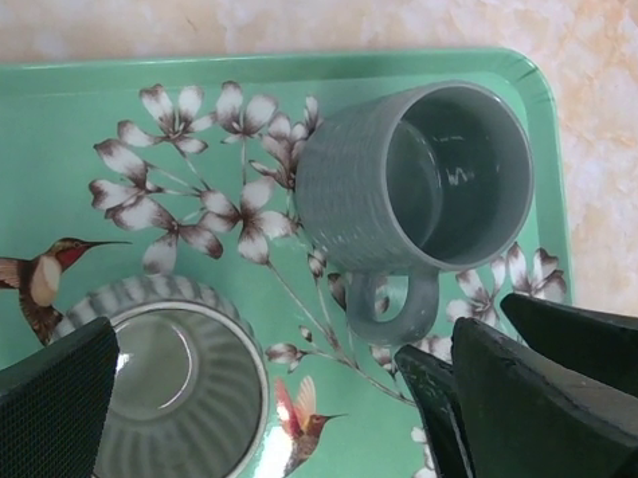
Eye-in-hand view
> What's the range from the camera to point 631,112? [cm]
46.0 cm
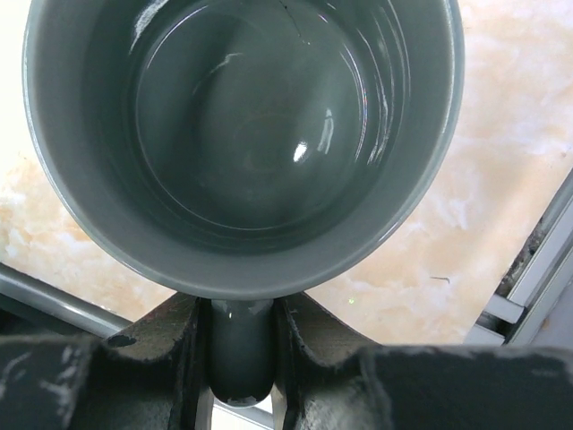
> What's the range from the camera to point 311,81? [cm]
15.5 cm
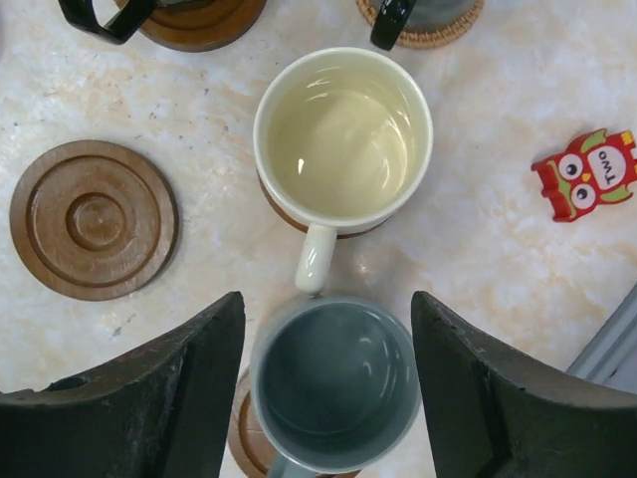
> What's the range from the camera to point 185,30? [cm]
29.4 cm
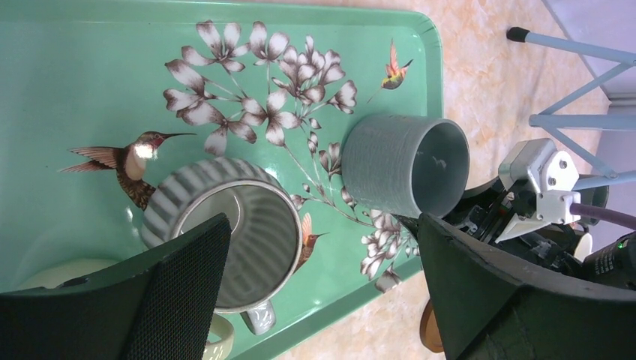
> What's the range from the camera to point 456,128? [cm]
28.8 cm
